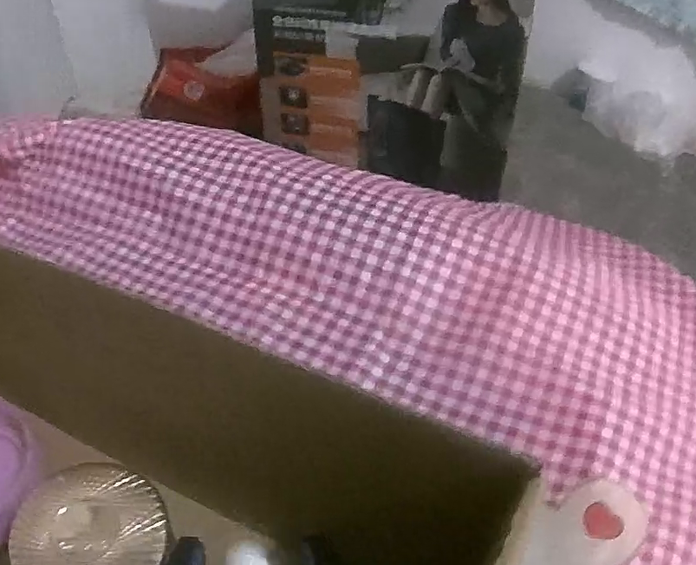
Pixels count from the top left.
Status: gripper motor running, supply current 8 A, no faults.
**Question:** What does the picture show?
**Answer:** An open brown cardboard container stands in front of pink and white checked fabric, with a printed box and other items behind it.

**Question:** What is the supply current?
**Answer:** 8 A

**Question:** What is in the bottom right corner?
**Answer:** It is a pale, rounded object with a red heart on it.

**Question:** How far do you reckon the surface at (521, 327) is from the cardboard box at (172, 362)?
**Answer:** about 17.8 centimetres

